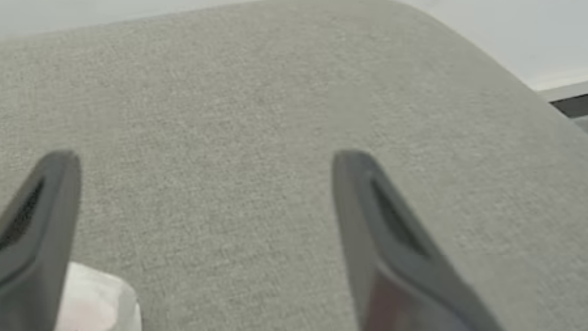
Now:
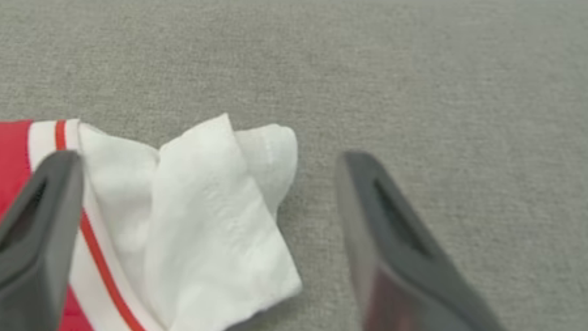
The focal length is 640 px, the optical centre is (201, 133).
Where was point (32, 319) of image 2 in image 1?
on the gripper
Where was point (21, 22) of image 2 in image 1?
out of view
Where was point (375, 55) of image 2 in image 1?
out of view
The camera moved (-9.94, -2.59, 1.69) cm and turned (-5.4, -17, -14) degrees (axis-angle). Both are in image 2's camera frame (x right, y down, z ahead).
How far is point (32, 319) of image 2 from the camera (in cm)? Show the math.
In image 1: it moves with the camera, so can't triangulate
Estimated depth: about 8.1 cm
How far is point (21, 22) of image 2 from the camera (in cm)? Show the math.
In image 1: out of view, so can't triangulate
Estimated depth: about 38.9 cm
